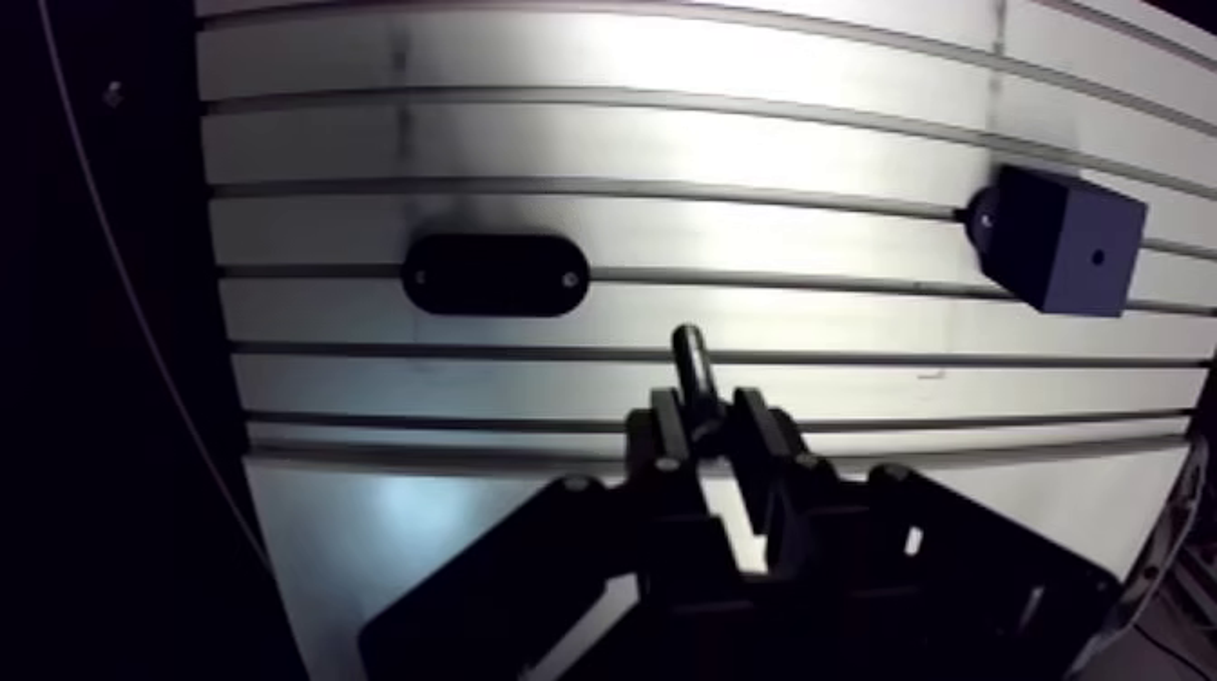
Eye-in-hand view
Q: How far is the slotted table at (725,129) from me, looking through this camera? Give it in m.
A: 0.357m
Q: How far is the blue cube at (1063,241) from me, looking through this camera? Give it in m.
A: 0.315m
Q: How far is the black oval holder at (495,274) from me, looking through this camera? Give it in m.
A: 0.370m
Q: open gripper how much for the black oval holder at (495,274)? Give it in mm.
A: 45mm
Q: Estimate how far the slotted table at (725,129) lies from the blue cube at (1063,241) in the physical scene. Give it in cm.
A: 20.3cm
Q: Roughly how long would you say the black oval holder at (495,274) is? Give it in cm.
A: 10.5cm
